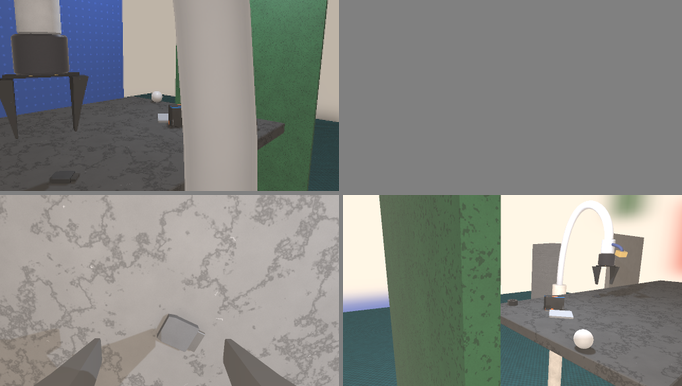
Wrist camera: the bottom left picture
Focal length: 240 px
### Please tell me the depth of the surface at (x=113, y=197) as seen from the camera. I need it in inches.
7.5 inches

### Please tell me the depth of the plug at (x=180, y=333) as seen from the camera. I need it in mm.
223 millimetres

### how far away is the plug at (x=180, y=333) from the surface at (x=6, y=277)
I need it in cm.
16.4 centimetres

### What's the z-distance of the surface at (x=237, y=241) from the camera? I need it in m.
0.207 metres

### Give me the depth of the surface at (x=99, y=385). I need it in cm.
24.5 centimetres

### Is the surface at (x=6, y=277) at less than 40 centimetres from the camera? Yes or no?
yes

